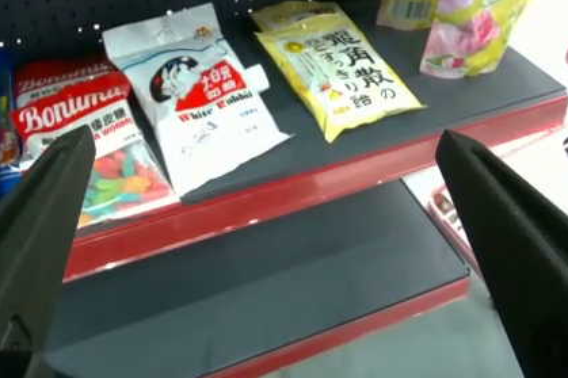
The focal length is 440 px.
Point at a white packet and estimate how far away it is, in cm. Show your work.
Location: (171, 52)
Endpoints: (145, 112), (240, 65)
Span in the image = √((240 − 145)² + (112 − 65)²) = 106 px
Actual span ≈ 12.1 cm
Distance = focal length × actual span ÷ span in the image = 440 × 12.1 ÷ 106 = 50.2 cm
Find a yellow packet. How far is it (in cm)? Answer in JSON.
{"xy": [351, 90], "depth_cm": 51.2}
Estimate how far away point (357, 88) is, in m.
0.515
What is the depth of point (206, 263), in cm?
82.5
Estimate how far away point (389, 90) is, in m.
0.522
